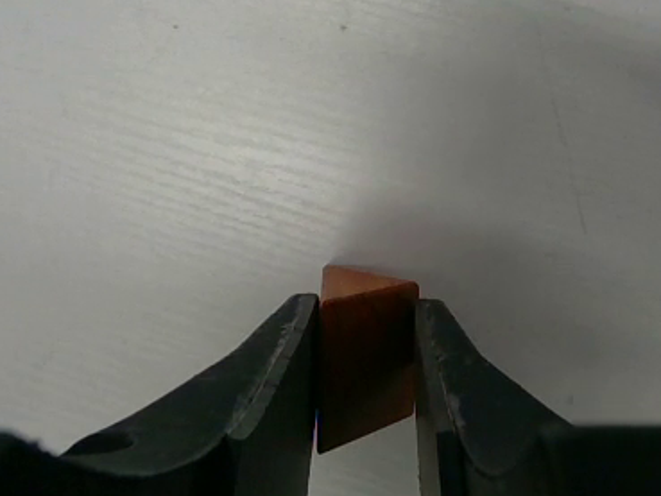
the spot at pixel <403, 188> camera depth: 16 centimeters
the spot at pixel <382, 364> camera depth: 14 centimeters
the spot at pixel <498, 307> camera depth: 16 centimeters
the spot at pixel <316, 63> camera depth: 15 centimeters
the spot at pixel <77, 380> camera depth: 19 centimeters
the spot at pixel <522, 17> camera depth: 14 centimeters
